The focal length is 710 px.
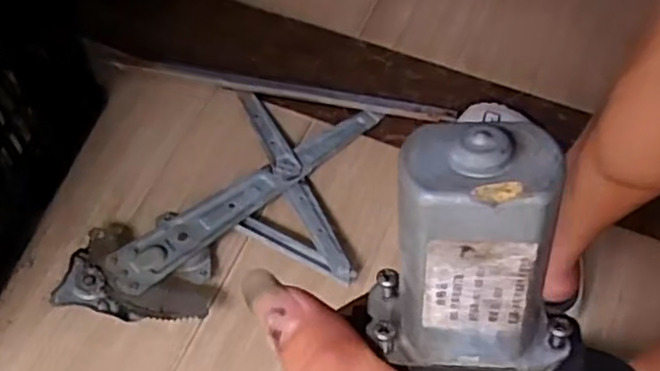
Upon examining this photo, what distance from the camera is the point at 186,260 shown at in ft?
2.563

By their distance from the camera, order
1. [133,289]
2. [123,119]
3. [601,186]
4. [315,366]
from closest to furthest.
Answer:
[315,366] < [601,186] < [133,289] < [123,119]

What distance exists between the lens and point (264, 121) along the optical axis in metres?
0.903

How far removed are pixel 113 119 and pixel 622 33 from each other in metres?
0.671

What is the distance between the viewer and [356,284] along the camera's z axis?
2.613 feet

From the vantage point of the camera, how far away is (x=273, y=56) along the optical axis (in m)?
0.968

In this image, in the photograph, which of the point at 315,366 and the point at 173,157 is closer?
the point at 315,366

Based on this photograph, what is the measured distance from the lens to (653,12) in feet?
3.131

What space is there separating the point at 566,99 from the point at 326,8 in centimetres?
67.0

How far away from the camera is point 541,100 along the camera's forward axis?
0.942m

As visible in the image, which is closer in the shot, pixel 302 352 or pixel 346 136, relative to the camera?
pixel 302 352

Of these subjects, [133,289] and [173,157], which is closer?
[133,289]

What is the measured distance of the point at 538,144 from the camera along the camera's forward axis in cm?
16.9

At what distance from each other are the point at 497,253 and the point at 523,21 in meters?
0.861

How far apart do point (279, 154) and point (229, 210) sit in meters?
0.104

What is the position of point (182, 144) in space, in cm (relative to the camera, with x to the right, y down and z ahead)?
(-18.9, -5.3, 89.4)

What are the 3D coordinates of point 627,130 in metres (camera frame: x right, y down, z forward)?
(0.215, -0.040, 0.531)

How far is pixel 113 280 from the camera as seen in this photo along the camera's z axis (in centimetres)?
74.7

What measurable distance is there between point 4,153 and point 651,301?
0.725 meters

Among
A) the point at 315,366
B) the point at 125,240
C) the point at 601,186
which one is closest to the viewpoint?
the point at 315,366

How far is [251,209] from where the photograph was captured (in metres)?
0.822

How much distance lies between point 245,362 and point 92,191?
0.287 m

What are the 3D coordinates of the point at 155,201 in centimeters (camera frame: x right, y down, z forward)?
(-21.4, 2.0, 85.2)
